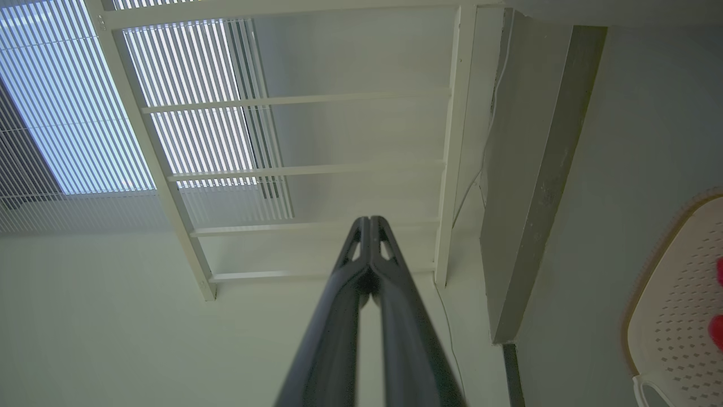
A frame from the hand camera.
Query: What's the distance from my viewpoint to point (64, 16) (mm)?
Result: 801 millimeters
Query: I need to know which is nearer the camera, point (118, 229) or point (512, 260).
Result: point (512, 260)
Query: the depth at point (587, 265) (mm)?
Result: 606 millimeters
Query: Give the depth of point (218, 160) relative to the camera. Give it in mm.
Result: 880 millimeters
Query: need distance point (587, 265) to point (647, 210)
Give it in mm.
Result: 196 millimeters
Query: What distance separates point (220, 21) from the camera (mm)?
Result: 685 millimeters
